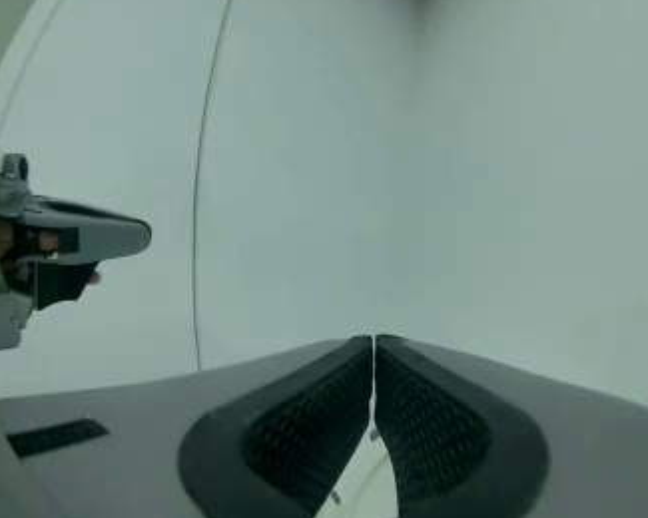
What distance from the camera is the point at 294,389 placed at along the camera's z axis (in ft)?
0.259

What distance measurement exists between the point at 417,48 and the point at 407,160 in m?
0.624

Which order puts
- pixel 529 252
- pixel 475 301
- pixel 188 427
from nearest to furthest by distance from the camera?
pixel 188 427, pixel 529 252, pixel 475 301

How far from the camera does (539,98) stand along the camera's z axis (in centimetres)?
60.5

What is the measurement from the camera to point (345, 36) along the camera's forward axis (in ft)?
3.418

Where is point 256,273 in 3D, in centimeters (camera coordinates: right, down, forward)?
(-22.3, 5.2, 101.5)

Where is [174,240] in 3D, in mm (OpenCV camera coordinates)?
(-459, -43, 907)

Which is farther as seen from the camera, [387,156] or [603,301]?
[387,156]

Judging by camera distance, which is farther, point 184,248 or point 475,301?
point 184,248

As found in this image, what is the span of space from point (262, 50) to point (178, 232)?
699mm

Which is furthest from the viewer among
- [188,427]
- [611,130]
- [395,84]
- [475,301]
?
[395,84]

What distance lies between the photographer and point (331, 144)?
3.522 feet

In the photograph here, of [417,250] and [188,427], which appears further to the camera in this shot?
[417,250]

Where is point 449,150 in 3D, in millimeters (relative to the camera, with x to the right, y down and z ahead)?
(438, -370, 939)

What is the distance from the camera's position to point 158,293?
2.967ft

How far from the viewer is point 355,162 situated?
3.673ft

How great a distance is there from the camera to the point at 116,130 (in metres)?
0.799

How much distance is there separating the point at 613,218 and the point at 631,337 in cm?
24.4

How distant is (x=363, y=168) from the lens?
1135mm

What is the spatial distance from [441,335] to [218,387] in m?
0.912

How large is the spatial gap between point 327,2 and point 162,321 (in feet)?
4.489

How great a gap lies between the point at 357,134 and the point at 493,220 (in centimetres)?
63.6

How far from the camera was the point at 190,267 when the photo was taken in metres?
0.933
